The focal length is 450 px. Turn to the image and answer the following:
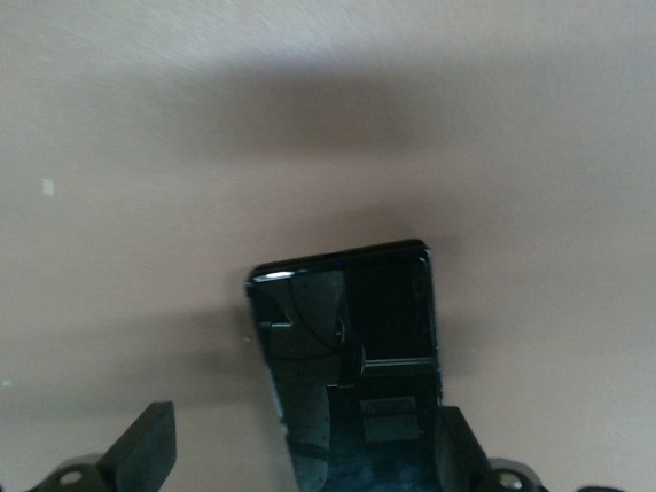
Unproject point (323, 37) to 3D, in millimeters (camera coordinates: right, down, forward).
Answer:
(-1, -68, 146)

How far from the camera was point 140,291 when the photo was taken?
0.176 m

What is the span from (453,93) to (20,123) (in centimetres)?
14.8

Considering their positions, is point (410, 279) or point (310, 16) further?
point (410, 279)

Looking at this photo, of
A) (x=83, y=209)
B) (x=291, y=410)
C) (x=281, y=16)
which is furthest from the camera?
(x=291, y=410)

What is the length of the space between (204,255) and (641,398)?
21.1cm

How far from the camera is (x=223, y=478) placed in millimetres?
213

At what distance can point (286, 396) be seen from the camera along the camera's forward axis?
0.605ft

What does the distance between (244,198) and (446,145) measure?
0.249 ft

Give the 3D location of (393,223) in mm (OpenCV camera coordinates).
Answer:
(25, -9, 170)

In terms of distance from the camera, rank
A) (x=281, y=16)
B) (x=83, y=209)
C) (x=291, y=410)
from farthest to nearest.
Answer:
(x=291, y=410) > (x=83, y=209) > (x=281, y=16)

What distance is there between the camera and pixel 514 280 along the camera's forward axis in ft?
0.590

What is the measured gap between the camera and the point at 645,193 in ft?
0.551

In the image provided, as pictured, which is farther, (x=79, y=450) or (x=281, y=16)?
(x=79, y=450)

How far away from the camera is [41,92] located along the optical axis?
5.87 inches

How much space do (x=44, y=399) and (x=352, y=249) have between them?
0.491ft

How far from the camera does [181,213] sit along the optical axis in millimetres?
165

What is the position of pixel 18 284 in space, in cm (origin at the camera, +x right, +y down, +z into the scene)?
(-12.0, 1.5, 17.3)

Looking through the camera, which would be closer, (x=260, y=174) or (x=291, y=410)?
(x=260, y=174)

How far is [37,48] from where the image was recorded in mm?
144

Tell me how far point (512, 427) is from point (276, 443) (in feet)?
0.368

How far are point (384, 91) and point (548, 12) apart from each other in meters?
0.059

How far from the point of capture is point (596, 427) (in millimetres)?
210
